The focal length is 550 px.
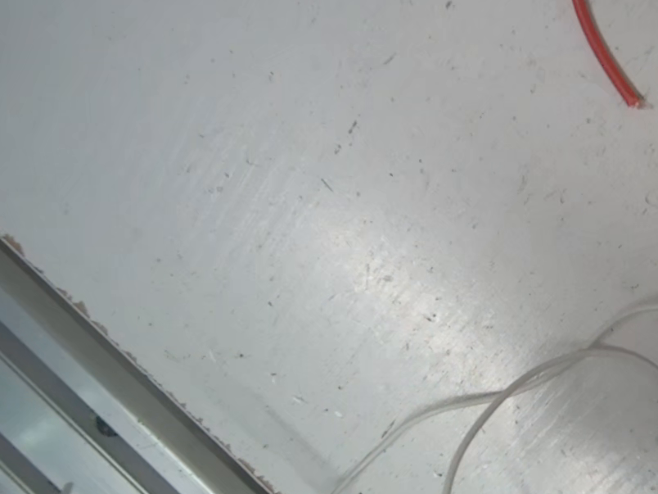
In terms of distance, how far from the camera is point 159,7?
20.9cm

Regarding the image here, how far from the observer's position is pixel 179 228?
8.12 inches

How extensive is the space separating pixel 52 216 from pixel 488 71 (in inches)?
5.98

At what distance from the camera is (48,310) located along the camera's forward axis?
0.748 ft

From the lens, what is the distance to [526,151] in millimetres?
148

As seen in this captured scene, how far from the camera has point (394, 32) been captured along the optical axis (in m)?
0.17

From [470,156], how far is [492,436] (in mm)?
76

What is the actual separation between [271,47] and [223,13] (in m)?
0.02

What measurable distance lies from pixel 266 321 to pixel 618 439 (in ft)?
0.37

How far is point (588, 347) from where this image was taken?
0.14m

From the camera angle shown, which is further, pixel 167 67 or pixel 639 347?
pixel 167 67

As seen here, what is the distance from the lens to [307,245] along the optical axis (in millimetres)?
183

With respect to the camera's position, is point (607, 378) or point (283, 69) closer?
point (607, 378)

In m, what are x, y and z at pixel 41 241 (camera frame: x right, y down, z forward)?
(-0.086, 0.000, 0.231)

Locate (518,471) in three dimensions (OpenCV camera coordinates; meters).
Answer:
(0.052, 0.061, 0.148)

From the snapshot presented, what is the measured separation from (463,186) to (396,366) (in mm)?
54

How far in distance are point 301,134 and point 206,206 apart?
0.04 metres

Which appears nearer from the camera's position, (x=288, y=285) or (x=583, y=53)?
(x=583, y=53)

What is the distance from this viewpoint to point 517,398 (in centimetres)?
14.8

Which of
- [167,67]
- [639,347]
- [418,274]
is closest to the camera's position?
[639,347]

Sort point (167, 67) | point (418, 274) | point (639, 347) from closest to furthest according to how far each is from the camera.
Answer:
point (639, 347) < point (418, 274) < point (167, 67)

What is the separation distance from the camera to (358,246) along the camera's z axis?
17.5 centimetres

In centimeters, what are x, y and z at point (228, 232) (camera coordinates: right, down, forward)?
(-2.7, -0.3, 19.7)
